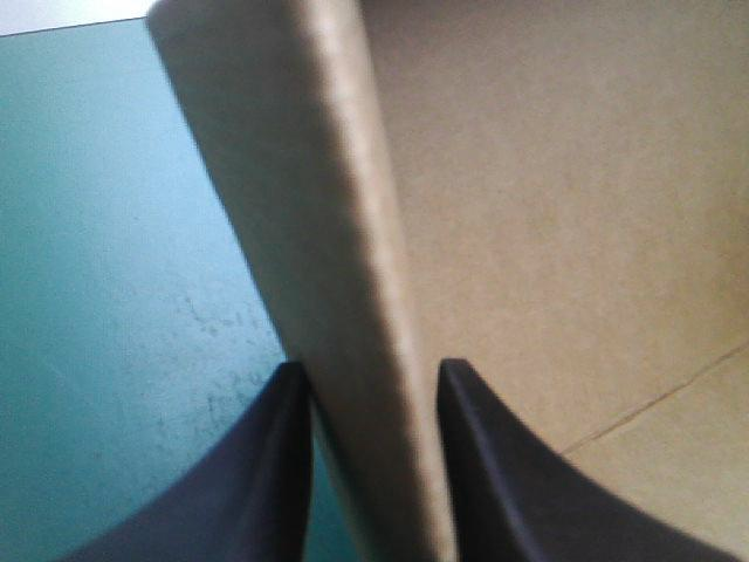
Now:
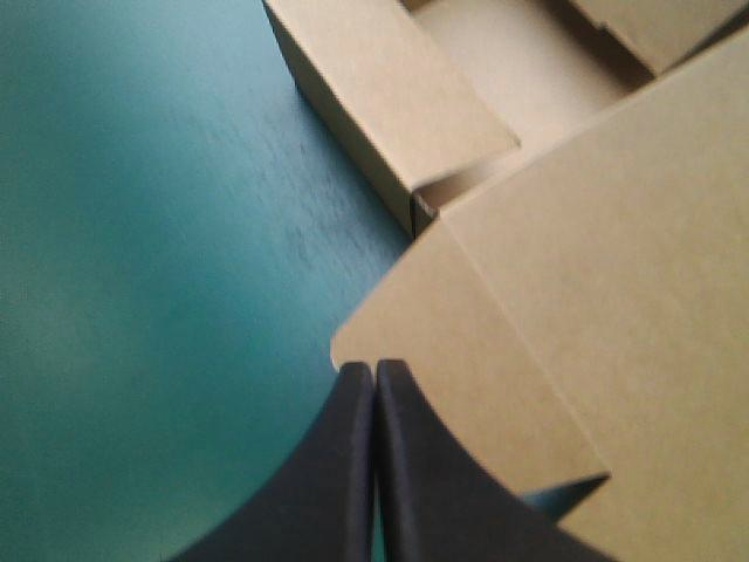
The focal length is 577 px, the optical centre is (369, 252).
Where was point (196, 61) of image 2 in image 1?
[53, 256]
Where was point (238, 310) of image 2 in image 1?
out of view
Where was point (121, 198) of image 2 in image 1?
out of view
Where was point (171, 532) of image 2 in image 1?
out of view
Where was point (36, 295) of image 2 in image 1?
out of view
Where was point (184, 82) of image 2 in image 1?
[29, 281]
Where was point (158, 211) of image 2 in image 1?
out of view
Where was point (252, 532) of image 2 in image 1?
on the gripper
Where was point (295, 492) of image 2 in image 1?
on the gripper
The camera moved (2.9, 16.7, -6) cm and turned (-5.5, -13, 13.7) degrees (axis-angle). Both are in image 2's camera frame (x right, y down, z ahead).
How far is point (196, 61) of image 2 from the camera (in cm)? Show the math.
Same point in image 1: (53, 256)
Lens distortion: small
With the camera's turn undone = (53, 256) rotated by (5.5, 13, -13.7) degrees = (209, 256)
Shift in y = 256 − 61 = 195 px
Pixels from centre = 256 − 252 = 4 px
Depth = (focal length × move down − pixels from centre × move ahead) / shift = (577 × 16.7 − 4 × (-6)) / 195 = (9635.9 − (-24)) / 195 = 9659.9 / 195 = 49.5 cm
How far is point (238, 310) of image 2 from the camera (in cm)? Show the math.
Same point in image 1: out of view, so can't triangulate
Depth by eye ≈ 42.6 cm
